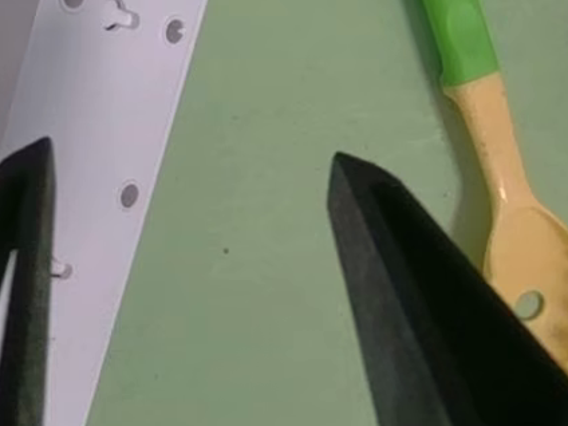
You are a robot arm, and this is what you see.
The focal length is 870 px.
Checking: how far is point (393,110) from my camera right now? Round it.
I'd estimate 27 centimeters.
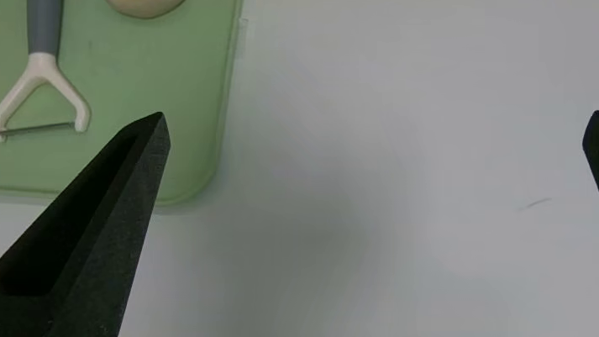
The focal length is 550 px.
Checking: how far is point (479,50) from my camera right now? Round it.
I'd estimate 36 centimeters.
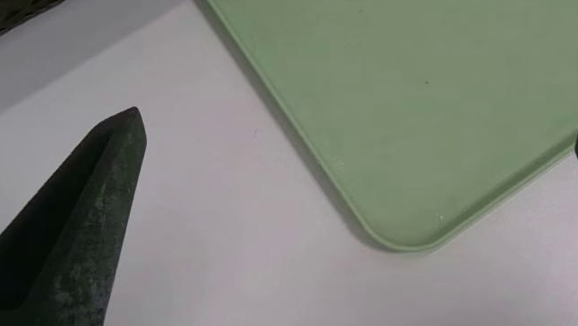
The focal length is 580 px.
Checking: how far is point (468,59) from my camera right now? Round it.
I'd estimate 37 centimeters.
